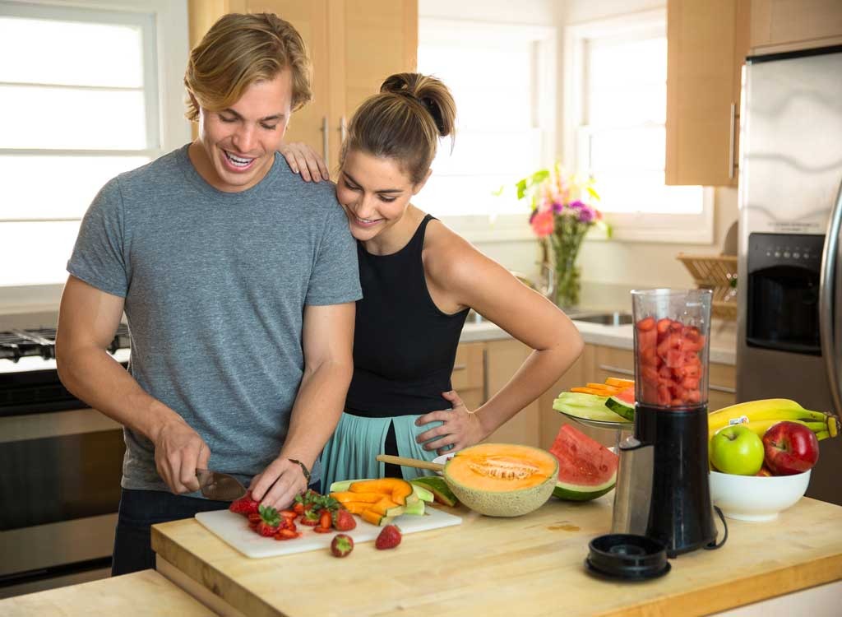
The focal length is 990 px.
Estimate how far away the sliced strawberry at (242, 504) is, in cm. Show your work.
Edges: (231, 511), (250, 493)
Actual span ~ 4.2 cm
Span in the image = sqrt((250 - 231)**2 + (511 - 493)**2) = 26 px
Depth = focal length * actual span / span in the image = 990 * 4.2 / 26 = 159.9 cm
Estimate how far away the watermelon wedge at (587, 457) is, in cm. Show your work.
Edges: (570, 424), (570, 501)
Actual span ~ 13.6 cm
Span in the image = 501 - 424 = 77 px
Depth = focal length * actual span / span in the image = 990 * 13.6 / 77 = 174.9 cm
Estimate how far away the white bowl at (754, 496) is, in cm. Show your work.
Edges: (709, 488), (807, 488)
Actual span ~ 15.6 cm
Span in the image = 807 - 709 = 98 px
Depth = focal length * actual span / span in the image = 990 * 15.6 / 98 = 157.6 cm
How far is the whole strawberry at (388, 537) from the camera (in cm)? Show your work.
Edges: (374, 540), (401, 540)
Actual span ~ 3.9 cm
Span in the image = 401 - 374 = 27 px
Depth = focal length * actual span / span in the image = 990 * 3.9 / 27 = 143.0 cm
